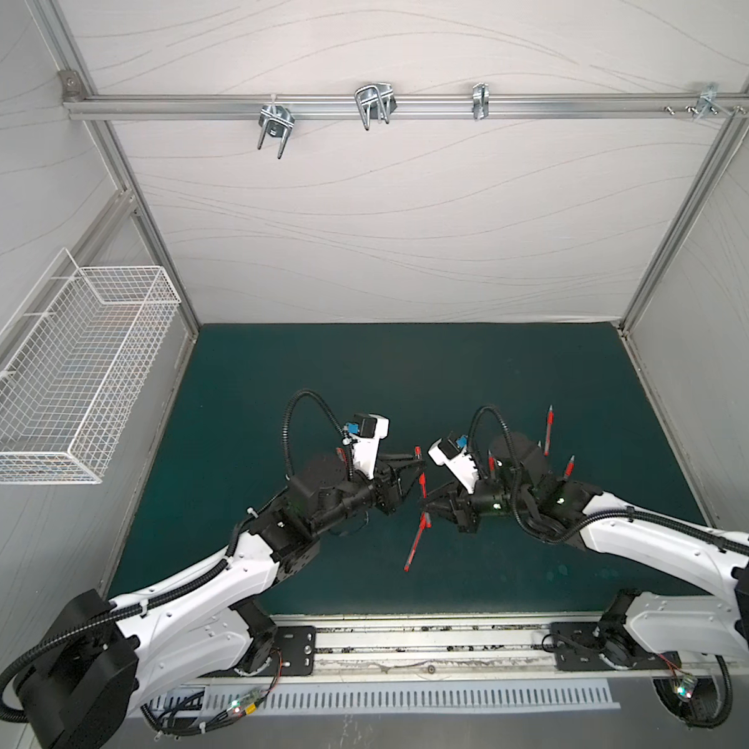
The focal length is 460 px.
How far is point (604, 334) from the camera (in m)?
1.249
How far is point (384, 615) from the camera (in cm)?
79.6
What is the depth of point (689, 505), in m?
0.934
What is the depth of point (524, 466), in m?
0.622
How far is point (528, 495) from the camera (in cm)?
64.0
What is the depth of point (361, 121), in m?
0.706
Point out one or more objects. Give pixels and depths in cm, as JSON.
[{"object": "white slotted cable duct", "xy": [210, 700], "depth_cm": 71.1}, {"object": "white wire basket", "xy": [56, 394], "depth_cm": 70.0}, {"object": "aluminium base rail", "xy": [351, 650], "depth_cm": 76.5}, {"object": "aluminium crossbar rail", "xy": [75, 106], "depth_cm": 78.7}, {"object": "small metal bracket", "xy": [481, 109], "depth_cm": 79.7}]
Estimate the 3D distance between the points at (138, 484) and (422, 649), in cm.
68.8
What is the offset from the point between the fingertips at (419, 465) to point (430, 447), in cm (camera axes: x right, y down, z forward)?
1.8, -3.4, -2.3
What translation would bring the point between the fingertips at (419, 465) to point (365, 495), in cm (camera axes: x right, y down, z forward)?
-8.3, 2.6, -8.2
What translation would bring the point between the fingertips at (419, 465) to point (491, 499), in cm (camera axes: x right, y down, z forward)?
10.7, 3.7, -6.1
